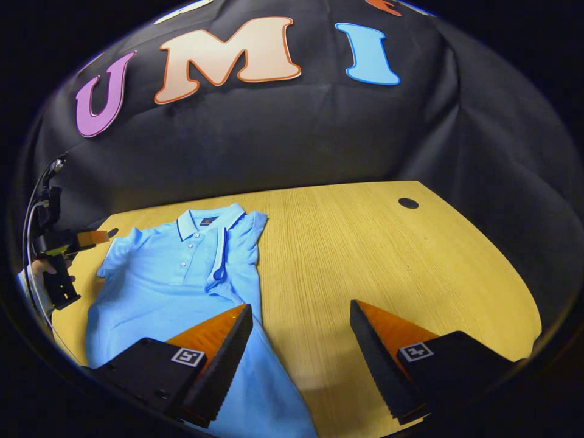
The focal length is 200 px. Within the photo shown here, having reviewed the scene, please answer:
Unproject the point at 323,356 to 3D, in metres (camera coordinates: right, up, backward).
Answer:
(0.034, -0.181, -0.172)

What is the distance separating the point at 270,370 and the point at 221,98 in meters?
0.568

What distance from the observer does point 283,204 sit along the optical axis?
0.464 m

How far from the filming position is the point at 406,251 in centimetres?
29.8

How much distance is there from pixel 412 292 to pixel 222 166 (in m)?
0.510

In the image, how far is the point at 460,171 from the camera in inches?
22.71

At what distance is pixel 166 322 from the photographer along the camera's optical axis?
0.680ft

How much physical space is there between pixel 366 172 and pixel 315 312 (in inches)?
18.59

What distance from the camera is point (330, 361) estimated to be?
164mm

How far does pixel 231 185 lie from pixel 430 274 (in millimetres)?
510

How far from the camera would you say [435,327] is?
0.169 metres

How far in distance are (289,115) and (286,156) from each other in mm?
118

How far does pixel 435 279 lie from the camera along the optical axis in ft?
0.774

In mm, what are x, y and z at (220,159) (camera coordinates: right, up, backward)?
(-182, 173, -452)

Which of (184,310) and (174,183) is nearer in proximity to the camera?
(184,310)

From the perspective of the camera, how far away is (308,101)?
0.389 metres

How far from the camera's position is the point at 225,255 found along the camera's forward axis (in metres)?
0.321

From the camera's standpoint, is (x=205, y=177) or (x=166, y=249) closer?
(x=166, y=249)

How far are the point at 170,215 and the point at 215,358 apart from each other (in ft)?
1.656

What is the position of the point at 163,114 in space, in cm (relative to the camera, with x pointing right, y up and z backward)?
(-32.2, 29.6, -33.5)

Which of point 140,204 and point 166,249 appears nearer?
point 166,249

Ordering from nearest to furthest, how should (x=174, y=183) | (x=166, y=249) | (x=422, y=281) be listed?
(x=422, y=281), (x=166, y=249), (x=174, y=183)

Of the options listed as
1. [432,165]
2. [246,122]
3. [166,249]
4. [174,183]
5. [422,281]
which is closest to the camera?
[422,281]
